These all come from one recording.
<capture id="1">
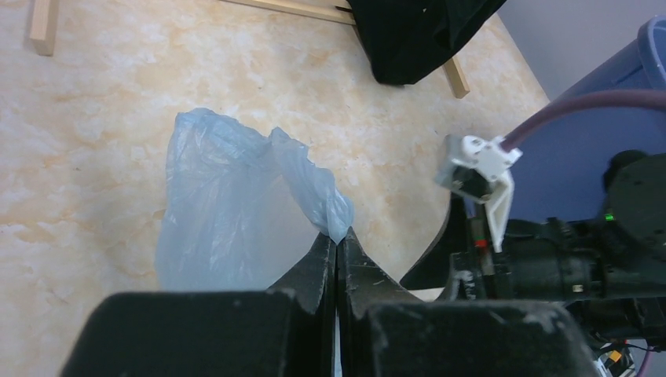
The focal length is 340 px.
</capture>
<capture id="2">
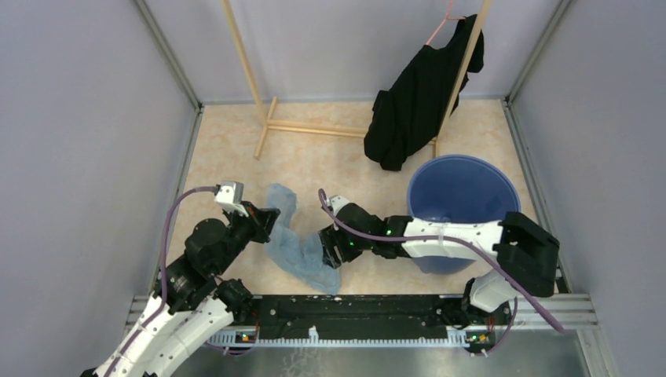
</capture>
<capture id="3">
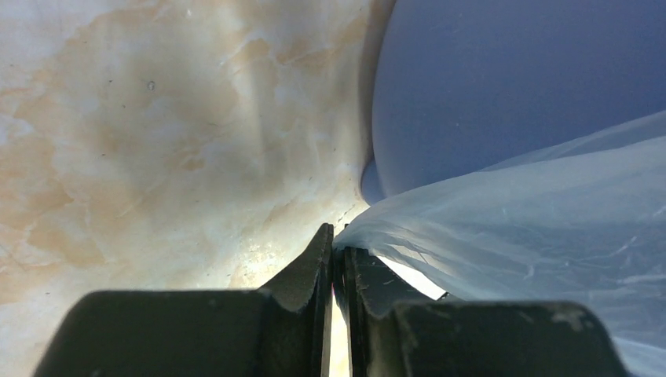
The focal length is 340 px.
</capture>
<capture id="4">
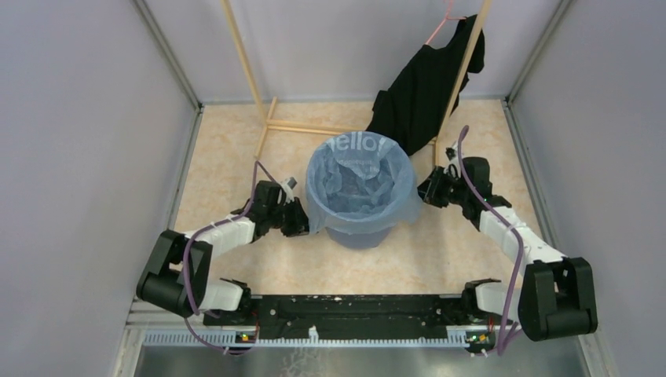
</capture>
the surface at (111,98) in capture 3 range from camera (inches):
3.8
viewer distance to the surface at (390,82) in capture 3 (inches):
6.1
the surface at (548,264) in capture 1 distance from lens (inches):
8.9
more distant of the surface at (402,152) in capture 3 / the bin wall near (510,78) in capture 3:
surface at (402,152) in capture 3
